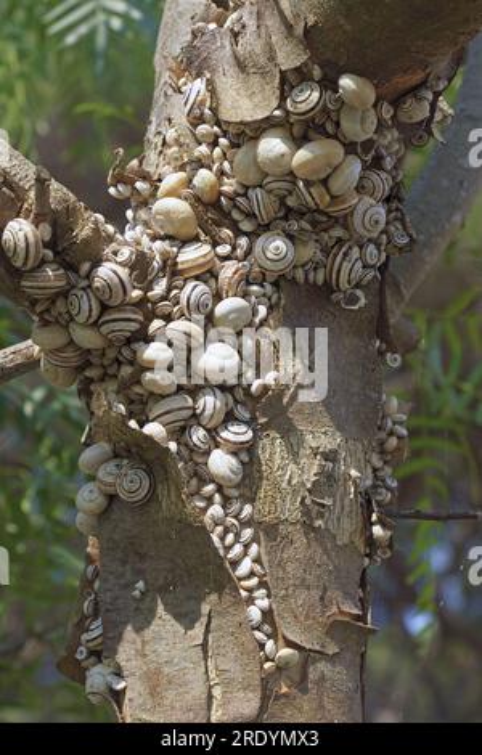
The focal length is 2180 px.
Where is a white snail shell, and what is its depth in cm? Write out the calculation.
Pixel: (317, 159)
Opposite edges: (293, 171), (343, 146)
Apparent size = sqrt((343 - 293)**2 + (171 - 146)**2) = 56 px
True size ~ 1.8 cm
Distance = focal length * true size / apparent size = 2180 * 1.8 / 56 = 70.1 cm
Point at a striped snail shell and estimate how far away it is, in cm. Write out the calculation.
Pixel: (45, 281)
Opposite edges: (21, 288), (66, 275)
Apparent size = sqrt((66 - 21)**2 + (288 - 275)**2) = 47 px
True size ~ 1.5 cm
Distance = focal length * true size / apparent size = 2180 * 1.5 / 47 = 69.6 cm
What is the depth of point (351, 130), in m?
0.717
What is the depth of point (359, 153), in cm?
72.6
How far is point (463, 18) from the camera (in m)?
0.697
